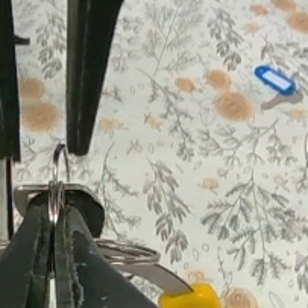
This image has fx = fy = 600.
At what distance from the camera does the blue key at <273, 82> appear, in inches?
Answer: ~26 in
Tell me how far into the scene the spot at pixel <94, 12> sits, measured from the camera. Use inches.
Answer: ~5 in
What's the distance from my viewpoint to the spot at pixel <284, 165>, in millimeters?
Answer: ~599 mm
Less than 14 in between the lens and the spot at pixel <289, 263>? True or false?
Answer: false
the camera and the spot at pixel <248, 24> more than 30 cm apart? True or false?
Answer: true
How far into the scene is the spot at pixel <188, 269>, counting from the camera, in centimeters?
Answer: ~51 cm
